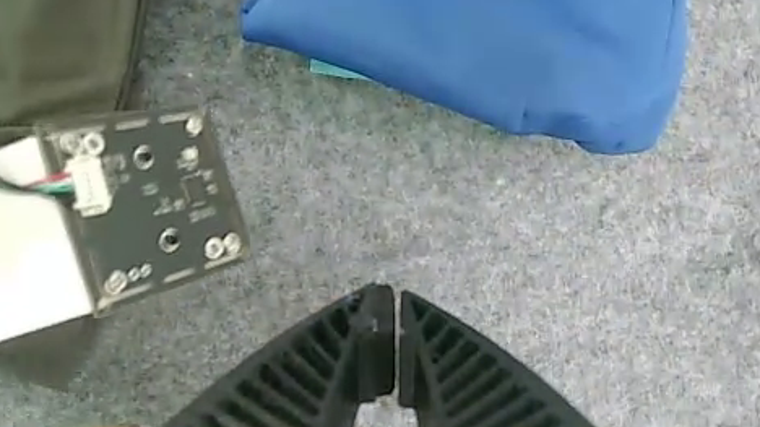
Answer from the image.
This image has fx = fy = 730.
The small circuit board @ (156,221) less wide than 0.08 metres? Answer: Yep
